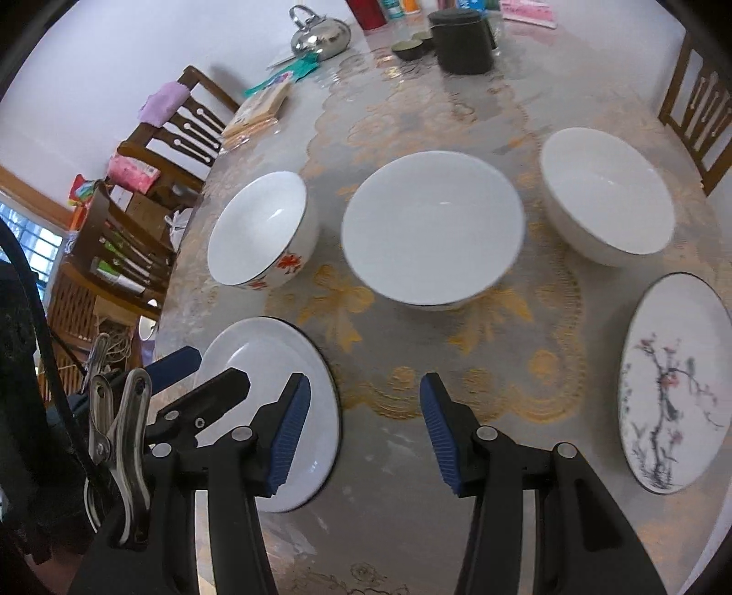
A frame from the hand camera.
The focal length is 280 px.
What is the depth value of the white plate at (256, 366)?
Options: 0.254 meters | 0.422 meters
0.254 meters
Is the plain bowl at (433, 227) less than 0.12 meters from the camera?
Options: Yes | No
No
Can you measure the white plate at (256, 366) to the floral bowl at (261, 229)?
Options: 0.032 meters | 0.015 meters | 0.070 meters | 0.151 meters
0.151 meters
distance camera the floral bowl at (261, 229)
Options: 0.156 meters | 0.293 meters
0.293 meters
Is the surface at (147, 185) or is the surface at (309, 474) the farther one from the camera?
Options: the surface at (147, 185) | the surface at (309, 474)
the surface at (147, 185)
